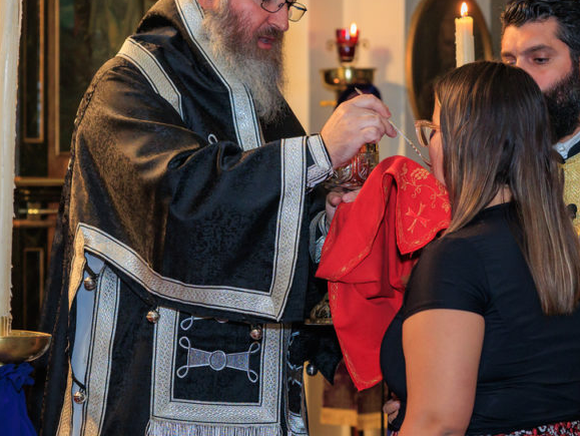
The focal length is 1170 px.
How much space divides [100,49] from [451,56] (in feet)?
6.10

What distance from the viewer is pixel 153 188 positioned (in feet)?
7.54

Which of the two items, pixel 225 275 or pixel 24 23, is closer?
pixel 225 275

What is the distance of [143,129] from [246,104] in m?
0.38

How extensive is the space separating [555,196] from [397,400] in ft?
1.76

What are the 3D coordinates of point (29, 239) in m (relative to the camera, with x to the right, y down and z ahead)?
(-1.10, 0.09, 5.04)

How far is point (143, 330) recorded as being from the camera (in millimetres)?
2575

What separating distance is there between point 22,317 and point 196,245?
2.90m

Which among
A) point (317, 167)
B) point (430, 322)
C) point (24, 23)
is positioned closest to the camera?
point (430, 322)

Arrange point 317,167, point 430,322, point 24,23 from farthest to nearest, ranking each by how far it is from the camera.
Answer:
point 24,23
point 317,167
point 430,322

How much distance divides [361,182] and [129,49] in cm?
63

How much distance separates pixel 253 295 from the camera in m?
2.29

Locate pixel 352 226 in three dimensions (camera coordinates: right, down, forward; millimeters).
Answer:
(125, 16, 2350)

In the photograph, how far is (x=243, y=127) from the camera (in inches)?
107

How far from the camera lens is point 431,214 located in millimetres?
2334

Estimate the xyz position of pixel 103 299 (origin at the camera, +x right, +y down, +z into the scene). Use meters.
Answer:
(-0.40, 0.18, 2.59)

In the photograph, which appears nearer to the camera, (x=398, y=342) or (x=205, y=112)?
(x=398, y=342)

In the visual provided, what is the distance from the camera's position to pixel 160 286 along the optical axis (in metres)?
2.33

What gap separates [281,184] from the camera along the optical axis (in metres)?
2.28

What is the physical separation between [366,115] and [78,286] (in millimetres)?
757

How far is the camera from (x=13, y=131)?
78.1 inches

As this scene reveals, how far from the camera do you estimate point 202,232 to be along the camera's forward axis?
226 centimetres

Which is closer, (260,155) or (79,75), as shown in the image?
(260,155)
